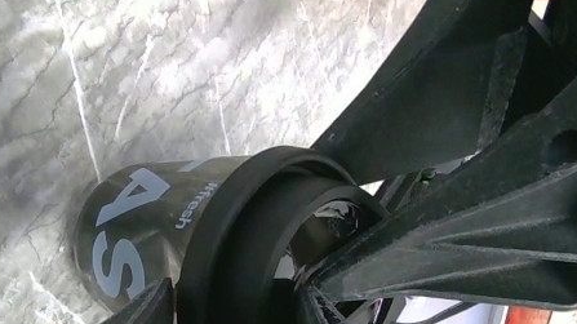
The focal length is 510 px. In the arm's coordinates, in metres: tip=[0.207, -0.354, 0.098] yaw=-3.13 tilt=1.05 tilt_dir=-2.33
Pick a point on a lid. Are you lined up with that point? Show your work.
Lid: at (218, 310)
Where the gripper would land if lowered vertically: (235, 295)
Gap right in the picture ≈ -0.014 m
Gap up in the picture ≈ 0.000 m
Picture right, in the arm's axes = (cos(yaw), sin(yaw)) = (cos(-3.13), sin(-3.13)) = (-1.000, -0.012)
Picture up, in the arm's axes = (-sin(yaw), cos(yaw)) = (0.012, -1.000)
Move = gap right · picture right + gap up · picture up = -0.014 · (-1.000, -0.012) + 0.000 · (0.012, -1.000) = (0.014, 0.000) m
Goal = tip + move = (0.207, -0.354) + (0.014, 0.000) = (0.221, -0.354) m
Length of the move = √(0.014² + 0.000²) = 0.014 m
Lined up (within 0.02 m)? 0.014 < 0.02, so yes
